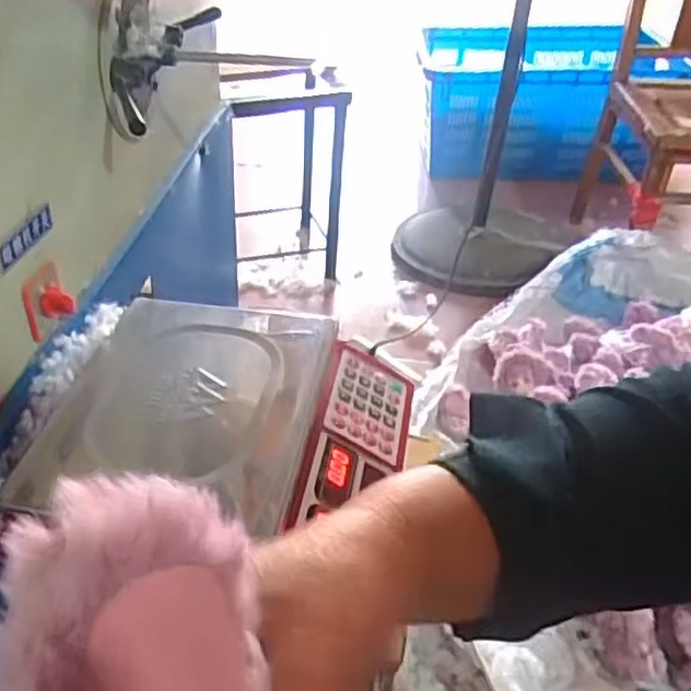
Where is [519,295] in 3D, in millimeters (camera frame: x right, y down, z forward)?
(359, -107, 1581)

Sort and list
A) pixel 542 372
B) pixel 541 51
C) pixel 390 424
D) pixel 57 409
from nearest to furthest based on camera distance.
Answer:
pixel 57 409 → pixel 390 424 → pixel 542 372 → pixel 541 51

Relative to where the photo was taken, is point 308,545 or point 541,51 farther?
point 541,51

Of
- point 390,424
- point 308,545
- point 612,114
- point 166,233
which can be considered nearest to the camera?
point 308,545

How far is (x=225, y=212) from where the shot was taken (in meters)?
1.527

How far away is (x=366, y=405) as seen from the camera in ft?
2.407

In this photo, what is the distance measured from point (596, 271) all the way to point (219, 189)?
0.873m

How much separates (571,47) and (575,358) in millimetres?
1547

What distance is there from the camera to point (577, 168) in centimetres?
226.6

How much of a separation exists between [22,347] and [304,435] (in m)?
0.322

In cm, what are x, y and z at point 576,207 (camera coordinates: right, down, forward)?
(67.4, -41.2, 223.5)

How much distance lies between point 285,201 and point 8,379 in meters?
1.744

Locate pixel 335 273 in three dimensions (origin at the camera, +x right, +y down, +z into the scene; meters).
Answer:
(-0.029, -0.181, 1.839)

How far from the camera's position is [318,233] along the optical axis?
1965 millimetres

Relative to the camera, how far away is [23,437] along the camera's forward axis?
62.2 cm

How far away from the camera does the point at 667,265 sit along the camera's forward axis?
1724mm

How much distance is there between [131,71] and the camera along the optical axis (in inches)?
29.95

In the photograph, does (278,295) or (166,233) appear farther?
(278,295)

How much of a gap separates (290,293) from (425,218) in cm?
47.6

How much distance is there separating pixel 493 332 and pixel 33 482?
100.1 cm

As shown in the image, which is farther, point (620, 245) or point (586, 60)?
point (586, 60)

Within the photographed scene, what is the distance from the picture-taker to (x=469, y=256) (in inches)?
72.14

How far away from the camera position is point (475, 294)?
5.821 ft
